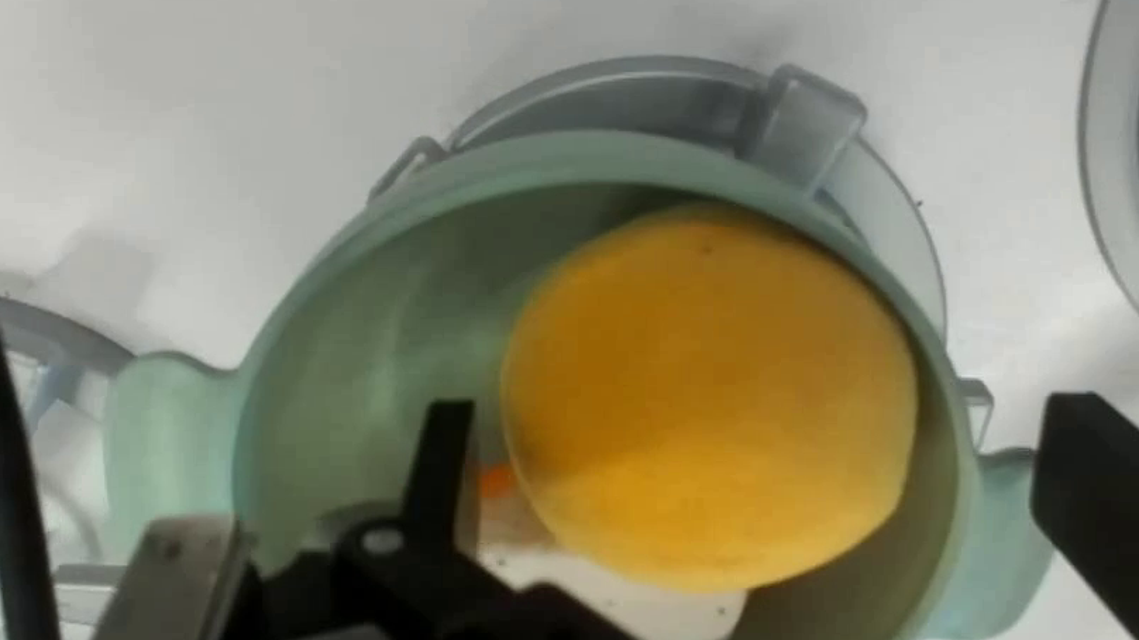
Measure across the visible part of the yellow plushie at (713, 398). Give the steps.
Physical size ~ 6.2 cm
Edge pixels: (514, 461), (906, 338)
Size in the image = sqrt((906 - 514)**2 + (461 - 338)**2) = 411 px
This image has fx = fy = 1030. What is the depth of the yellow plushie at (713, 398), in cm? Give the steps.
Distance from the camera = focal length * physical size / size in the image = 1030 * 6.2 / 411 = 15.5 cm
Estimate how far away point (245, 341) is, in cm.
23.7
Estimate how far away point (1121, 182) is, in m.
0.221
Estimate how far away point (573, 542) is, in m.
0.159
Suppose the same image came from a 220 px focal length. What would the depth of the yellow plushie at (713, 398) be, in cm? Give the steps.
Distance from the camera = focal length * physical size / size in the image = 220 * 6.2 / 411 = 3.3 cm
